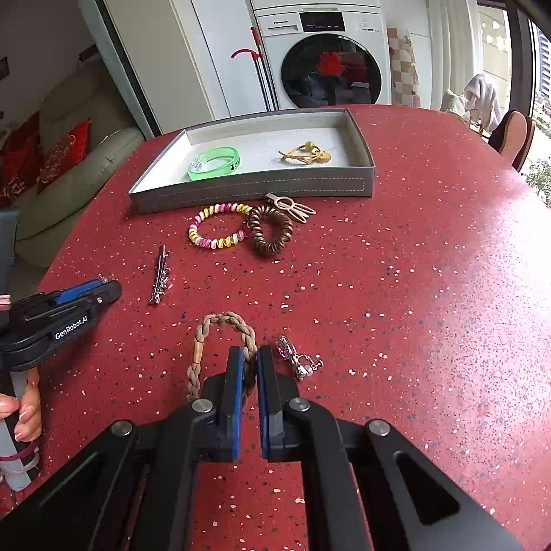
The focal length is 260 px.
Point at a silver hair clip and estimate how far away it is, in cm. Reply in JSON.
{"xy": [302, 370], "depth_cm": 14.9}
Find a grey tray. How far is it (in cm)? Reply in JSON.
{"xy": [257, 136], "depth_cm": 37.9}
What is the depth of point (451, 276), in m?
0.168
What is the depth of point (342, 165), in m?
0.277
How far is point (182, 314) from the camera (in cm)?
21.2
